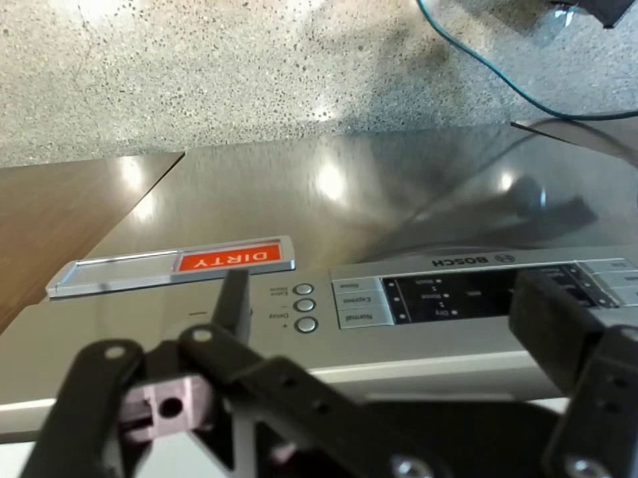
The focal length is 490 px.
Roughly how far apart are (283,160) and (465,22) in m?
0.468

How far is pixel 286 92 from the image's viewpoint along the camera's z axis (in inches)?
37.95

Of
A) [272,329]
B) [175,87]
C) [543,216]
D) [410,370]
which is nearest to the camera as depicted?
[410,370]

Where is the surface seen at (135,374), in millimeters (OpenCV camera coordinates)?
(-38, 28, 99)

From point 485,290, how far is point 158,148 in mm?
853

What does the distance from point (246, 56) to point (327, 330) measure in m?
0.797

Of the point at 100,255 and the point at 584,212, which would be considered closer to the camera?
the point at 100,255

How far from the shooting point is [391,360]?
0.243 metres

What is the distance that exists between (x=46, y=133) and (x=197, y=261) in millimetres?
797

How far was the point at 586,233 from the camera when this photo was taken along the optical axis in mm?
413

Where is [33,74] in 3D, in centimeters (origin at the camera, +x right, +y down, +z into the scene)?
(-56.2, -32.4, 92.5)

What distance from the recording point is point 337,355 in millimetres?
247

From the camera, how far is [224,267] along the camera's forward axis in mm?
342

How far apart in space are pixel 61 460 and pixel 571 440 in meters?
0.079

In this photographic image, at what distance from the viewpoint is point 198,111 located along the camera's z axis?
0.969 m

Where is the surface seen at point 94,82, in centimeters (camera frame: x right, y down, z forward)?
(-44.6, -31.0, 93.8)

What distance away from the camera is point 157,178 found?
0.718 meters

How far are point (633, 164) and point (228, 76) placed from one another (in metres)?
0.685

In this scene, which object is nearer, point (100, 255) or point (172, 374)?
point (172, 374)

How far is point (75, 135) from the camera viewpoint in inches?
38.23

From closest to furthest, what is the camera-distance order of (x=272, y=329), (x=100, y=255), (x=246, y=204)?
1. (x=272, y=329)
2. (x=100, y=255)
3. (x=246, y=204)

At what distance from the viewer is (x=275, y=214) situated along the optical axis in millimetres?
507

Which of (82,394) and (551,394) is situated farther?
(551,394)
